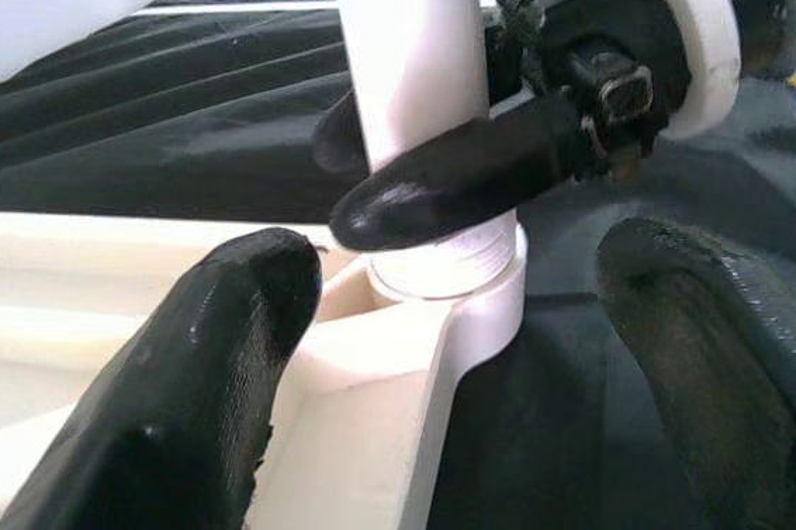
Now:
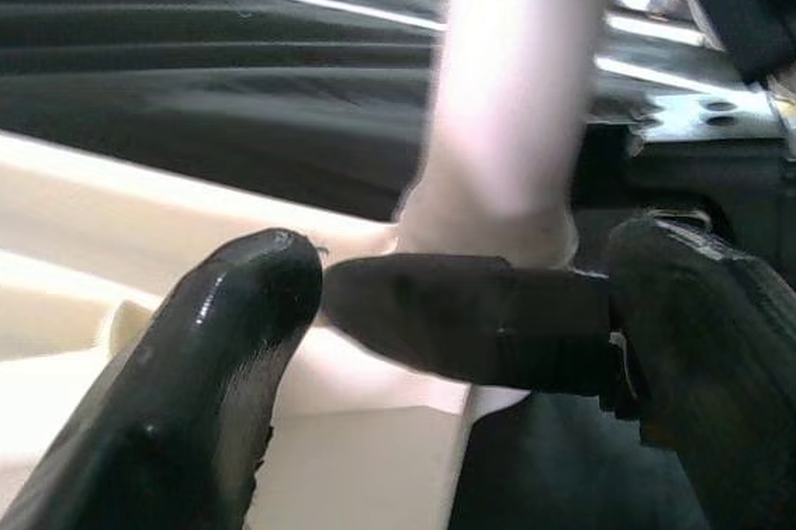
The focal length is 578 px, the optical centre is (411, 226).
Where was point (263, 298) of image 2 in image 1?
on the gripper
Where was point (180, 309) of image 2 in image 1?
on the gripper
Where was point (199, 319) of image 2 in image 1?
on the gripper
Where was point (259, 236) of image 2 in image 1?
on the gripper
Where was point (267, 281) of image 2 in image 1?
on the gripper
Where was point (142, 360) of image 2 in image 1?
on the gripper
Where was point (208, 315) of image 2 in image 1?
on the gripper
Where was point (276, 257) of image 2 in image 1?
on the gripper
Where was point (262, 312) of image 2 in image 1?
on the gripper
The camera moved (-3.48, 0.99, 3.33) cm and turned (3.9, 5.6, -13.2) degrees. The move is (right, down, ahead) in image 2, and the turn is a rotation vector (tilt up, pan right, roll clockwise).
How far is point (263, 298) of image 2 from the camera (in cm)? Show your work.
In image 1: it moves with the camera, so can't triangulate
Estimated depth ≈ 7.8 cm
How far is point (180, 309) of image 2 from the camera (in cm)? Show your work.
In image 1: it moves with the camera, so can't triangulate
Estimated depth ≈ 6.8 cm
